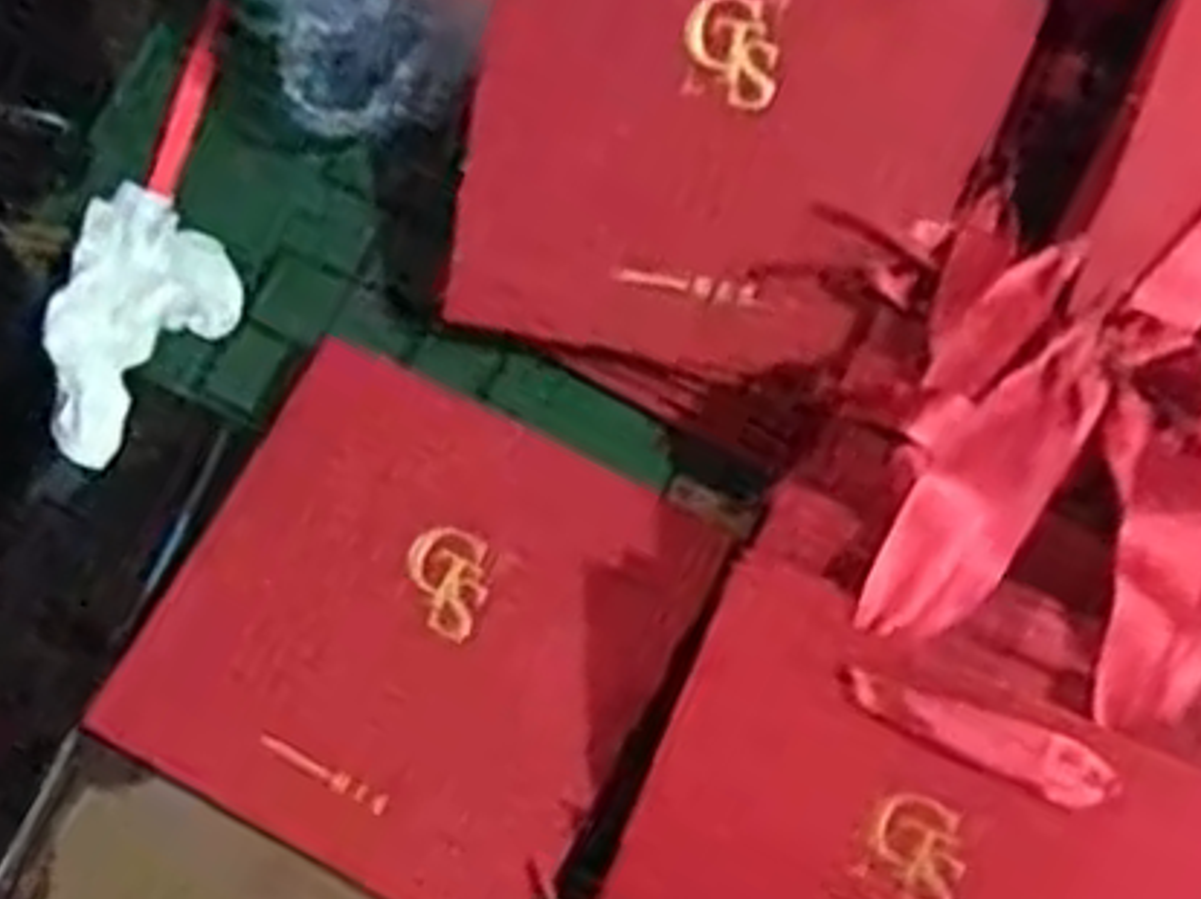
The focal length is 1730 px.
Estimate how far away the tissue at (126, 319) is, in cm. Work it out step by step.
Edge pixels: (224, 247), (51, 434)
Actual span ≈ 8.0 cm
Apparent span = √((224 - 51)² + (434 - 247)²) = 255 px
Depth = focal length × actual span / apparent span = 1730 × 8.0 / 255 = 54.3 cm
